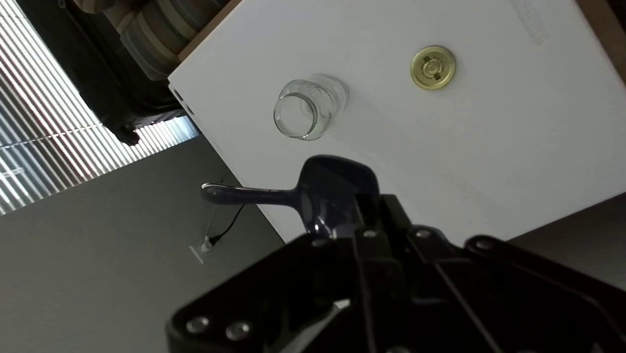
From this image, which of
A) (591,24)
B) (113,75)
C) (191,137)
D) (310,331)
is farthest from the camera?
(191,137)

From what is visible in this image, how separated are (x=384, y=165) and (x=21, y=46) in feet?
3.796

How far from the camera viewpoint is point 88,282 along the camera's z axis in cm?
85.3

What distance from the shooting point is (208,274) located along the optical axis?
1106mm

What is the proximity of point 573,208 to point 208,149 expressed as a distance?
3.716ft

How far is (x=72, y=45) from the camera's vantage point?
1033 mm

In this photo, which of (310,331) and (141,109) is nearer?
(310,331)

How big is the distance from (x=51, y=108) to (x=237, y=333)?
127.5 centimetres

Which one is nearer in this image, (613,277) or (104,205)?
(613,277)

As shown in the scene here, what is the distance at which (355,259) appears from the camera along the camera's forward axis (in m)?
0.111

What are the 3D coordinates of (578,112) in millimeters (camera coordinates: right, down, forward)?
(396, -96, 544)

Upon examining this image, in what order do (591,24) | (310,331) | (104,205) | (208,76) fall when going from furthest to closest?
(104,205)
(208,76)
(591,24)
(310,331)

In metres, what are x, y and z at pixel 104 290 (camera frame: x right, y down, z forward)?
(-0.499, 0.272, 0.871)

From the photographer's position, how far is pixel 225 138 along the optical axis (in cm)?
74.4

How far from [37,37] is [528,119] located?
133.9cm

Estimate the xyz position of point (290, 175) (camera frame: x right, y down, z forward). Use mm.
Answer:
(-46, -2, 724)

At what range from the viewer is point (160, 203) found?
3.601 ft

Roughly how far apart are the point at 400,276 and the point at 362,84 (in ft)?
1.832

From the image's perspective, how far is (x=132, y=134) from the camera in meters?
1.152

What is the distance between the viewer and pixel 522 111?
1.852 feet

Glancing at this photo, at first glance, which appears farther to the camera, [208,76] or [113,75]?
[113,75]

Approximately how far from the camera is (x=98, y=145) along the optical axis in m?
1.143

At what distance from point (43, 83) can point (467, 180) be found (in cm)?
121.0
